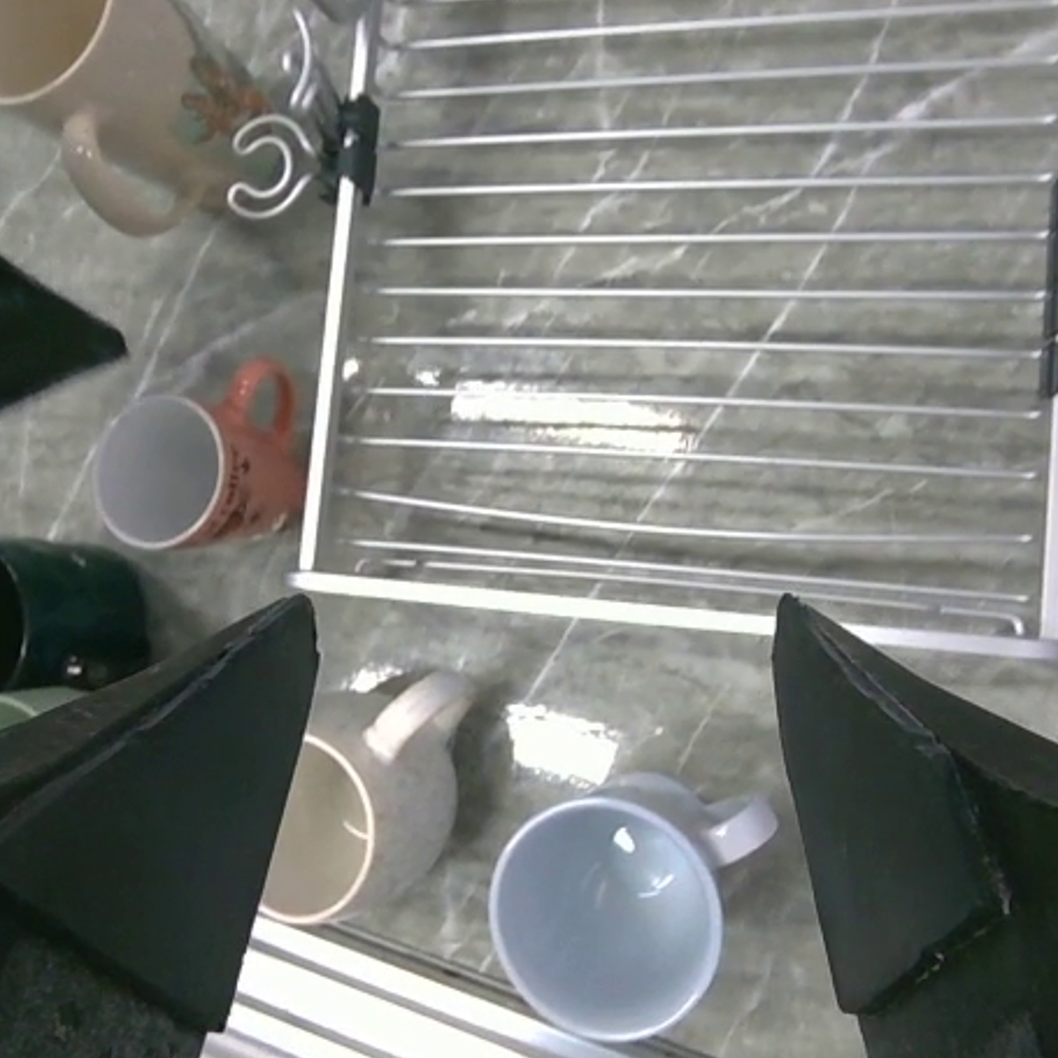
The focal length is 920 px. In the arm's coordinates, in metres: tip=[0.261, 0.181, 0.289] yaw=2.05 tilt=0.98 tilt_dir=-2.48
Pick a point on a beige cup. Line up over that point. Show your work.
Beige cup: pixel (112, 101)
Where the gripper would land: (734, 598)
Gap right in the picture: about -0.241 m
Gap up in the picture: about 0.209 m
Picture right, in the arm's axes = (cos(yaw), sin(yaw)) = (cos(2.05), sin(2.05)) = (-0.461, 0.887)
Picture up, in the arm's axes = (-sin(yaw), cos(yaw)) = (-0.887, -0.461)
Move = gap right * picture right + gap up * picture up = -0.241 * (-0.461, 0.887) + 0.209 * (-0.887, -0.461) = (-0.074, -0.310) m
Goal = tip + move = (0.261, 0.181) + (-0.074, -0.310) = (0.187, -0.129) m
Distance to move = sqrt((-0.074)^2 + (-0.310)^2) = 0.319 m
Lined up already (within 0.02 m)? 0.319 >= 0.02, so no
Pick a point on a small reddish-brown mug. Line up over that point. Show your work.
Small reddish-brown mug: pixel (189, 473)
Where the gripper would land: (734, 598)
Gap right in the picture: about -0.231 m
Gap up in the picture: about 0.056 m
Picture right, in the arm's axes = (cos(yaw), sin(yaw)) = (cos(2.05), sin(2.05)) = (-0.461, 0.887)
Picture up, in the arm's axes = (-sin(yaw), cos(yaw)) = (-0.887, -0.461)
Move = gap right * picture right + gap up * picture up = -0.231 * (-0.461, 0.887) + 0.056 * (-0.887, -0.461) = (0.057, -0.231) m
Goal = tip + move = (0.261, 0.181) + (0.057, -0.231) = (0.318, -0.050) m
Distance to move = sqrt(0.057^2 + (-0.231)^2) = 0.238 m
Lined up already (within 0.02 m)? 0.238 >= 0.02, so no
